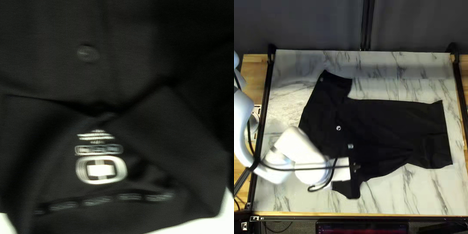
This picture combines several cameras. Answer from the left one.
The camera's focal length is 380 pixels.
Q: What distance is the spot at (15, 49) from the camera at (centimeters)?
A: 28.3 centimeters.
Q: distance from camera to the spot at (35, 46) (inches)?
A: 10.9 inches.
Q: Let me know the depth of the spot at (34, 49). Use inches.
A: 11.0 inches.
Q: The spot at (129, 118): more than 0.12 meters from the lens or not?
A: Yep.
